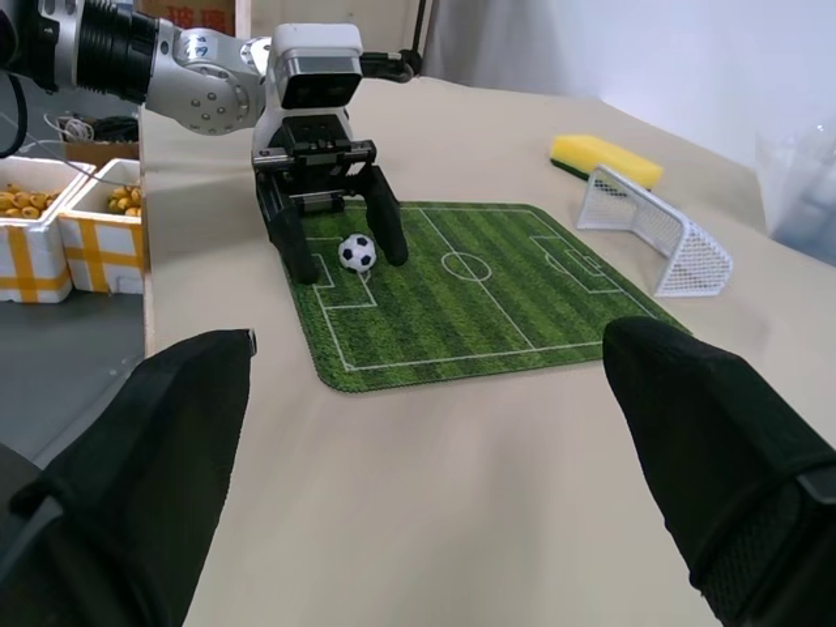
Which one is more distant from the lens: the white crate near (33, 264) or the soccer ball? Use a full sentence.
Looking at the white crate near (33, 264) and the soccer ball, the one further back is the white crate.
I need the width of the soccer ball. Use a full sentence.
The physical width of the soccer ball comes out to 2.2 cm.
